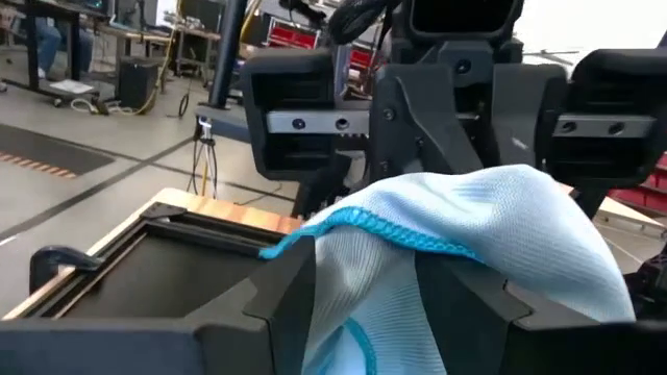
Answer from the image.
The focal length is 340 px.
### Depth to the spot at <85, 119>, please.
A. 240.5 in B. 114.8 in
B

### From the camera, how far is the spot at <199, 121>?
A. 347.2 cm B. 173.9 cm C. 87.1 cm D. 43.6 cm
C

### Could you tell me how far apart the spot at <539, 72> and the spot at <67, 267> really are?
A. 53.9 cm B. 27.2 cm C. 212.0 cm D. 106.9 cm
A

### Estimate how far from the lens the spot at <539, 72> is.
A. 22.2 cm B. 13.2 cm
B

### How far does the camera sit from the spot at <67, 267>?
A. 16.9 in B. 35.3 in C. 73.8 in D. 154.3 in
A

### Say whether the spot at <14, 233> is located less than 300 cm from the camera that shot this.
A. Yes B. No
A

